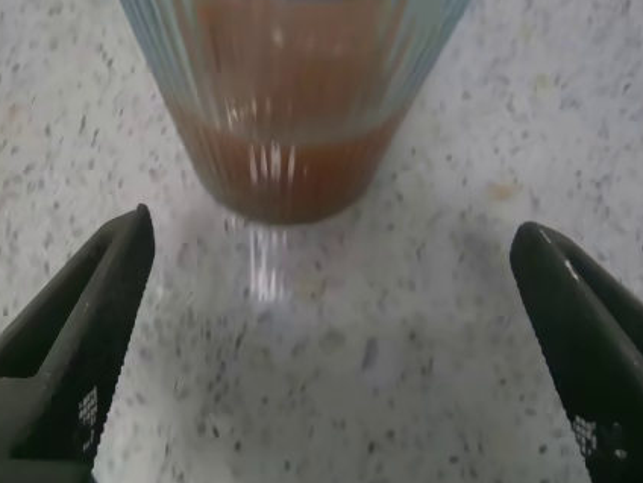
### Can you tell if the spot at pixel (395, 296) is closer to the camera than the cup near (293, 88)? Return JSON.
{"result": false}

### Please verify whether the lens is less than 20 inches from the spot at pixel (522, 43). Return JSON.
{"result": true}

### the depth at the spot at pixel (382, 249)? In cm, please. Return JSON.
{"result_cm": 17.6}

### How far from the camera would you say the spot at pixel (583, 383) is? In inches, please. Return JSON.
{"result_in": 3.8}

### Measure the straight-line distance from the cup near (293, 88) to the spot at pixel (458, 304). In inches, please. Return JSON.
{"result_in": 4.1}

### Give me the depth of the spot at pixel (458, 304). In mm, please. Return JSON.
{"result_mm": 172}

